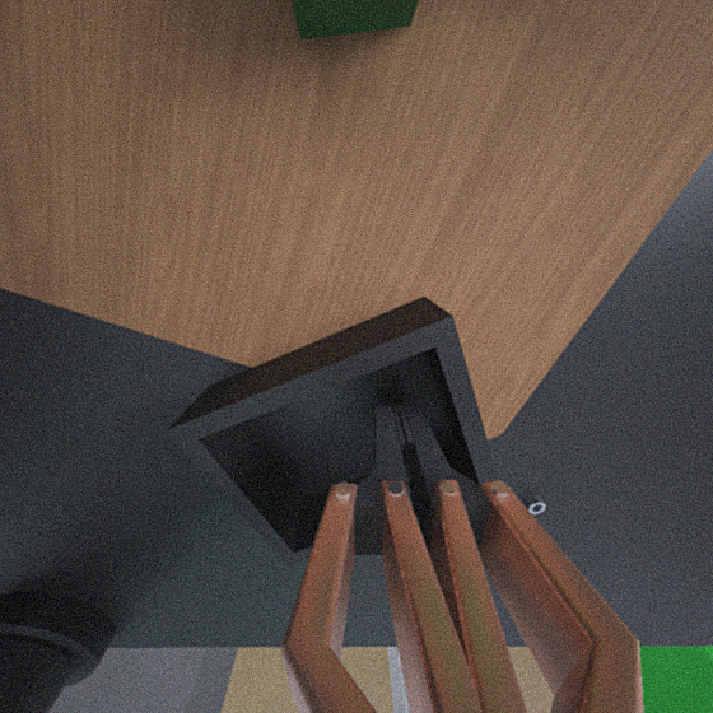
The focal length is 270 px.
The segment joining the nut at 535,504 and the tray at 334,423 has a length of 137 mm.
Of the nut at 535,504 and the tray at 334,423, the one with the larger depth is the nut.
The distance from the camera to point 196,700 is 924 mm.
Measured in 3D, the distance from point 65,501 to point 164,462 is 70 mm.
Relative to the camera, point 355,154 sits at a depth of 94 mm.
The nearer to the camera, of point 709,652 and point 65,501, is point 65,501.
